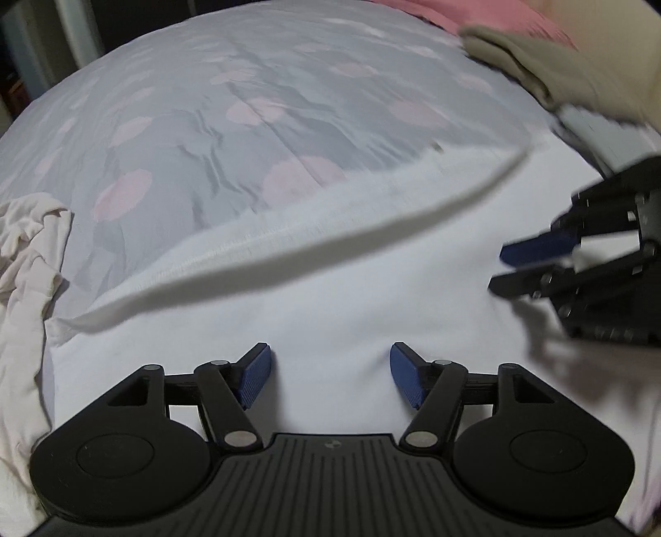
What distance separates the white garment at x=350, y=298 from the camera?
17.6 cm.
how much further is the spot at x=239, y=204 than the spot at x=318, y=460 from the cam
16.3 cm.
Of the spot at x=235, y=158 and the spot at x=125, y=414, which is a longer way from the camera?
The spot at x=235, y=158.
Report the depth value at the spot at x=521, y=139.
28.7 cm.
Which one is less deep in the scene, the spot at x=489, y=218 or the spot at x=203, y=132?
The spot at x=489, y=218.
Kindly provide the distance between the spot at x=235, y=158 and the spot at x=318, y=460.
25.7 cm.
